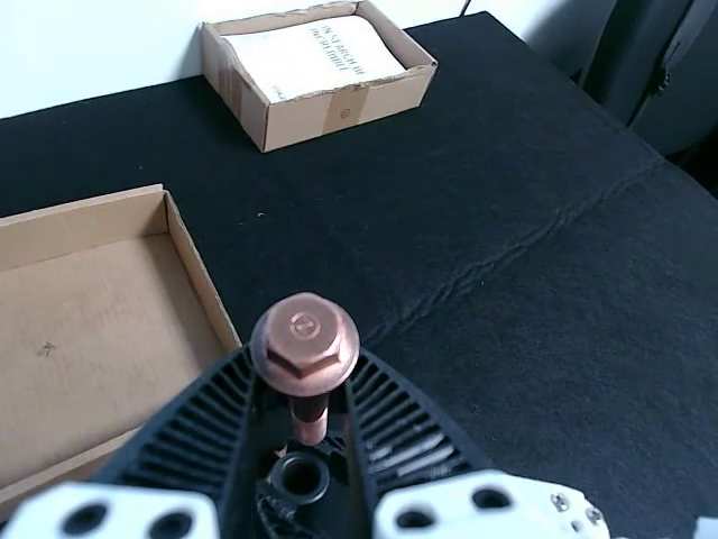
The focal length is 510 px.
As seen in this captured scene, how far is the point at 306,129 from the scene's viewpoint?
0.426m

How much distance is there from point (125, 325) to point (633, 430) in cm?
33.8

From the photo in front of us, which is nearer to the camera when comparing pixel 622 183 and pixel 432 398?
pixel 432 398

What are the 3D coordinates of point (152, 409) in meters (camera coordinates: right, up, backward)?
(-0.105, -0.080, -0.277)

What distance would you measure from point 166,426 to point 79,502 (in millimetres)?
20

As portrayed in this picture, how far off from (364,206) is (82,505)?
356mm

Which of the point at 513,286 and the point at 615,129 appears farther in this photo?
the point at 615,129

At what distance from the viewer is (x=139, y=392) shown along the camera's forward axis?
0.280m

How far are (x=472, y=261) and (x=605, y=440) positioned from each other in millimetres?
153

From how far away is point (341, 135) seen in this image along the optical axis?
459 millimetres

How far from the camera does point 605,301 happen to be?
1.357ft

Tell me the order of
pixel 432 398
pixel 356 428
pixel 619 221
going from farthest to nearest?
pixel 619 221 → pixel 432 398 → pixel 356 428

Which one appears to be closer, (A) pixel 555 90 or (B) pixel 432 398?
(B) pixel 432 398

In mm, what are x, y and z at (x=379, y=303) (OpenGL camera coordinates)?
(23, -30, -362)

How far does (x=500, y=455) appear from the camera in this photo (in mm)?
318

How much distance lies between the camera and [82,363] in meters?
0.282

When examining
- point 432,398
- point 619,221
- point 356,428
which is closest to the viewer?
point 356,428

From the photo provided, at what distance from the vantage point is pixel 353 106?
0.441 meters

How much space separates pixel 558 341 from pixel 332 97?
0.259 metres

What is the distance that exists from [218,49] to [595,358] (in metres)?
0.371

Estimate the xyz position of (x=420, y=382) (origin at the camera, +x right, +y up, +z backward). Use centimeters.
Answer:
(4.8, -8.0, -33.5)

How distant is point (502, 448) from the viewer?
1.053 feet

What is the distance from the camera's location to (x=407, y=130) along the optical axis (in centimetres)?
48.5
